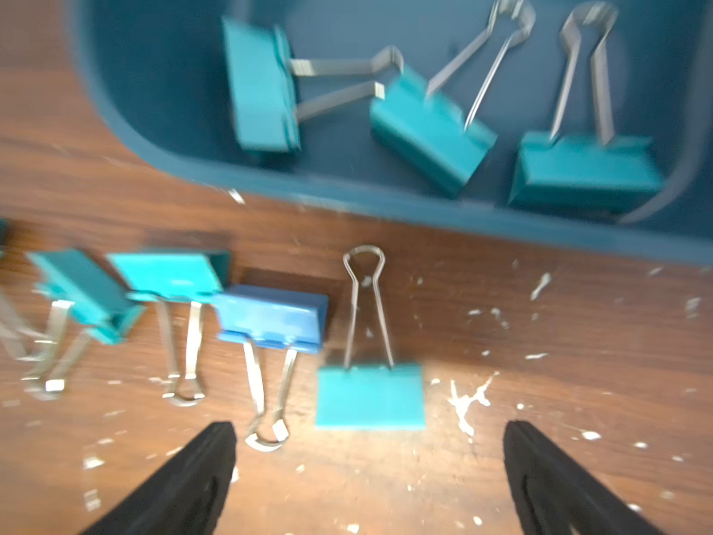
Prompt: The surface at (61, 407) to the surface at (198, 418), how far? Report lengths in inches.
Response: Just about 3.4 in.

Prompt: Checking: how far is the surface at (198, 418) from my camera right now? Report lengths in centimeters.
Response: It's about 16.5 cm away.

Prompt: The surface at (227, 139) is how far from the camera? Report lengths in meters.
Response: The depth is 0.147 m.

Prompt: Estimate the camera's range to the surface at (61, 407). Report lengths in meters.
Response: It's about 0.173 m away.

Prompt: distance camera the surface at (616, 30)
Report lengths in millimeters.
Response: 144 mm or so.

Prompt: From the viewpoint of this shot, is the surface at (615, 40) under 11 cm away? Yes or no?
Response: no

